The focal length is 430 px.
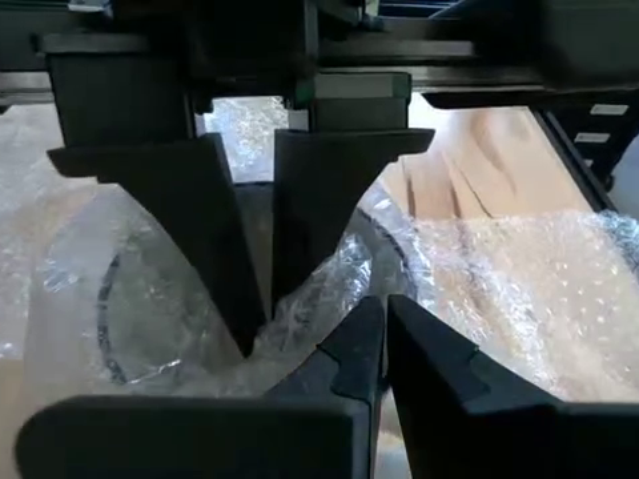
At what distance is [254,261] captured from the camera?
0.125m

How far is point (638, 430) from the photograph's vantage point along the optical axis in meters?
0.033

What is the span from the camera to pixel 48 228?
0.917 ft

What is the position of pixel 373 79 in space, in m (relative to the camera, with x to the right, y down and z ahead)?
(0.013, -0.037, 0.100)

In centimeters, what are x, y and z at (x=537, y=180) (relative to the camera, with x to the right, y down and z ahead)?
(16.1, -4.4, 30.9)

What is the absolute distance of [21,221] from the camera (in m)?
0.283

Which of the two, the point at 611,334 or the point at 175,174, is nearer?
the point at 175,174

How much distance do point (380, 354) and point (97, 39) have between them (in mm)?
84

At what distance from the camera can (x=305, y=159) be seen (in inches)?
4.15

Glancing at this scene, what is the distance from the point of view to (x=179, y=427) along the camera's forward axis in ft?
0.115

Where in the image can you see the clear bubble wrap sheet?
[555,293]

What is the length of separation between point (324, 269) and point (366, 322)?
0.040 meters

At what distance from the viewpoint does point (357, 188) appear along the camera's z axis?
111 millimetres

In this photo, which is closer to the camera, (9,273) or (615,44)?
(615,44)

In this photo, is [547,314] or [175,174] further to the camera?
[547,314]

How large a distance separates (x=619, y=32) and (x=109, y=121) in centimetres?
11.3

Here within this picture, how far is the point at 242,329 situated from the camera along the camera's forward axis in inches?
5.16

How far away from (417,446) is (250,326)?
0.223 ft
